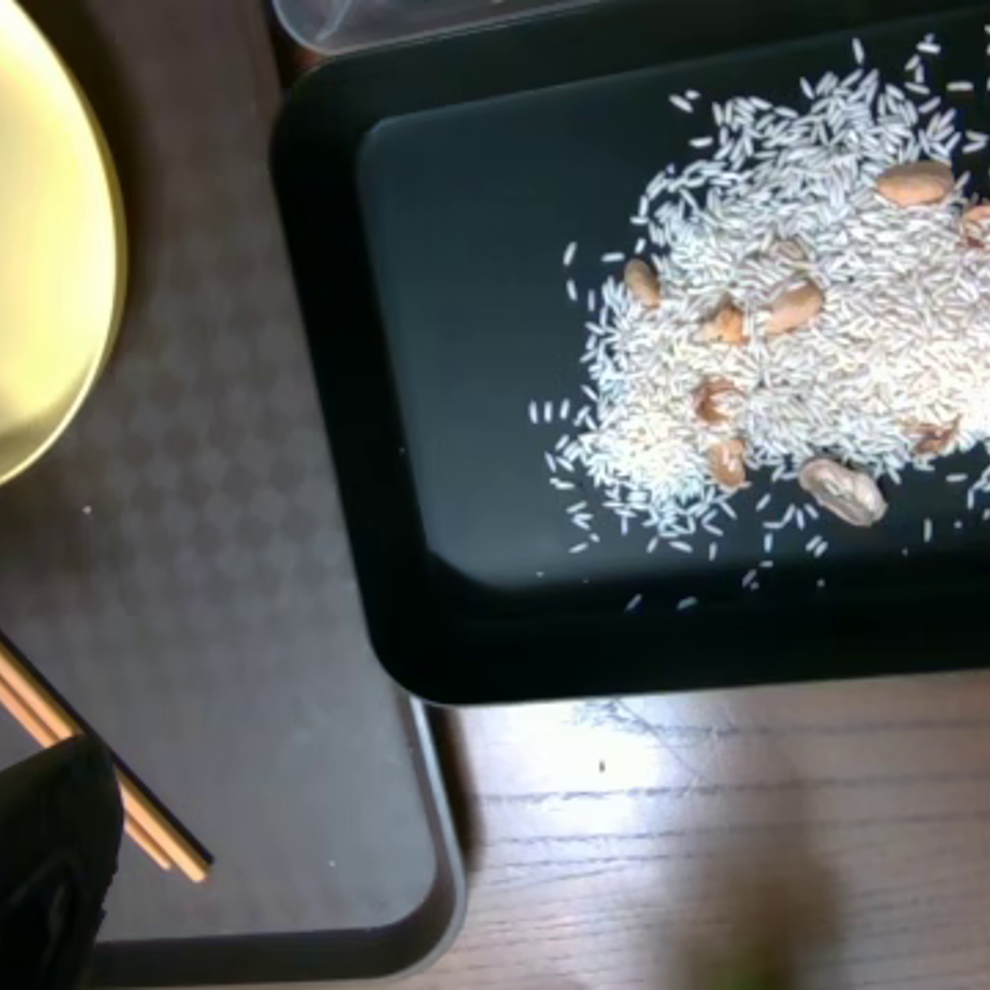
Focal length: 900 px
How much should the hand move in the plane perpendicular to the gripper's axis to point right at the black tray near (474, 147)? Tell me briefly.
Roughly 2.3 cm to the left and 5.4 cm up.

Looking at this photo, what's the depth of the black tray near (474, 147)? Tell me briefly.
About 26.7 cm from the camera.

